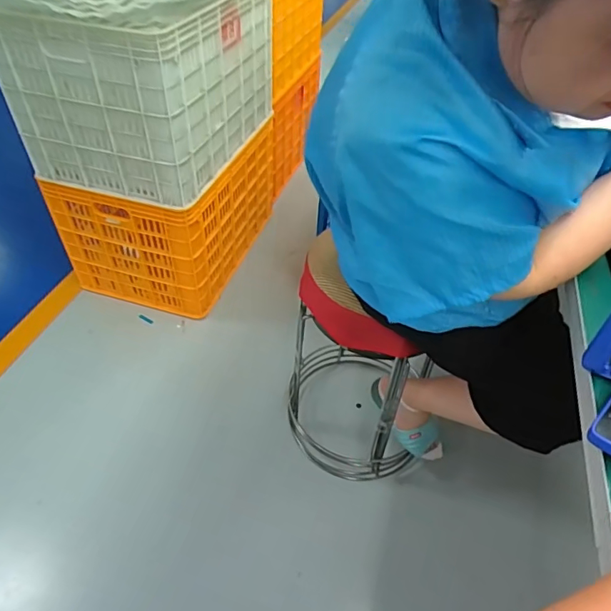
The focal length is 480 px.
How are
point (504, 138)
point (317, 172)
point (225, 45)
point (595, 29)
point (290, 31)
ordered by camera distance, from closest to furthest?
point (595, 29) < point (504, 138) < point (317, 172) < point (225, 45) < point (290, 31)

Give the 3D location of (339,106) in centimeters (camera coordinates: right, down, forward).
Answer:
(3.1, -18.2, 43.8)

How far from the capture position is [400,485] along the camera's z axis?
1146 millimetres

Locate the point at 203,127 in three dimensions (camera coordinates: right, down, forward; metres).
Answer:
(-0.250, -0.438, 1.179)

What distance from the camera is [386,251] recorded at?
0.497 m

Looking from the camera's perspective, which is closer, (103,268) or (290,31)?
(103,268)

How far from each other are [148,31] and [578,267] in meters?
0.868

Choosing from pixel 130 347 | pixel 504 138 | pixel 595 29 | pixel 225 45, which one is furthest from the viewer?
pixel 130 347

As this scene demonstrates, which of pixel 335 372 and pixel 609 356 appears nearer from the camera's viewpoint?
pixel 609 356

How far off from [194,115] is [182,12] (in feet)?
0.694

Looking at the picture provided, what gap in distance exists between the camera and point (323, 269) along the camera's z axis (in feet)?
2.781

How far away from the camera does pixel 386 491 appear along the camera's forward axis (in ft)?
3.799

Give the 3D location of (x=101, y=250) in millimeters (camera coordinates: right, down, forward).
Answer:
(-610, -163, 1431)

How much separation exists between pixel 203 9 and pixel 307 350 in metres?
0.844

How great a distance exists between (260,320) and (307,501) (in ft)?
1.919

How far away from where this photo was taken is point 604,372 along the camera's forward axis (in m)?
0.423

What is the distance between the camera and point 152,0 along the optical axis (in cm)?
87.8

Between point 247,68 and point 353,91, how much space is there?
105.9cm

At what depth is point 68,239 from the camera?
56.81 inches

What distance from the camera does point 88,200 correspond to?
1.323m

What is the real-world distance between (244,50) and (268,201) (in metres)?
0.576

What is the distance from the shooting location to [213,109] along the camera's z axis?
1.209 metres

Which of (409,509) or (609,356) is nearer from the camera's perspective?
(609,356)
